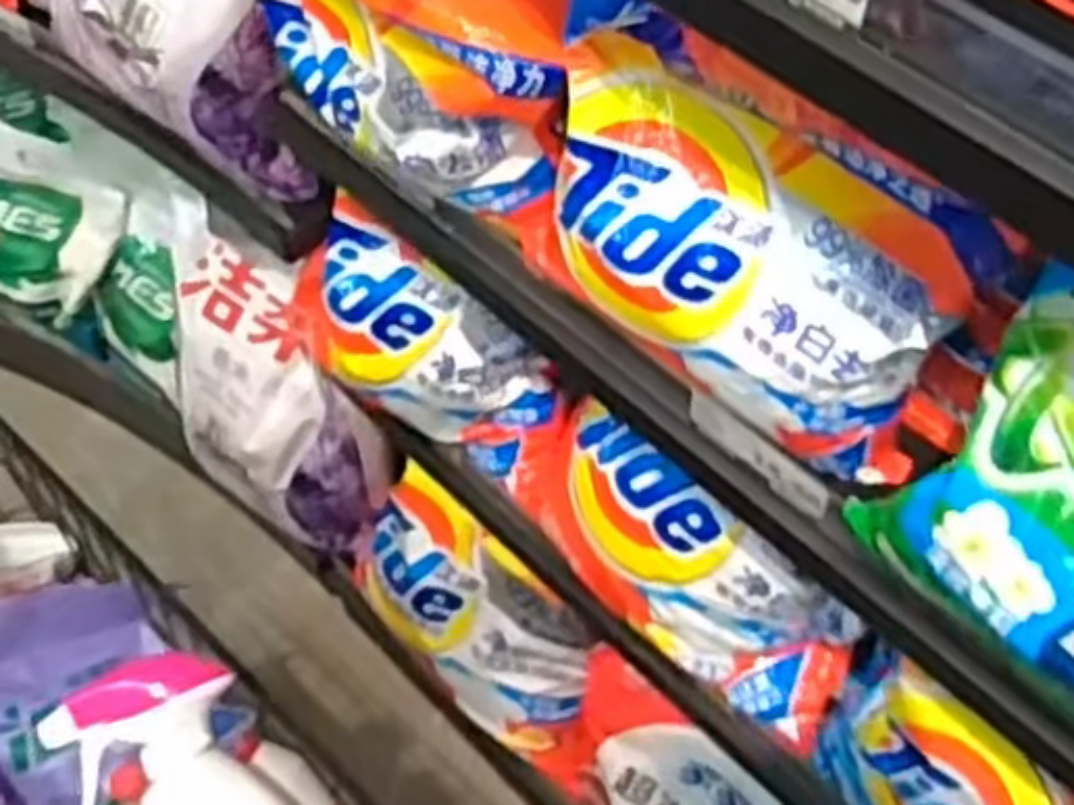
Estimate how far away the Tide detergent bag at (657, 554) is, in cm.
93.7
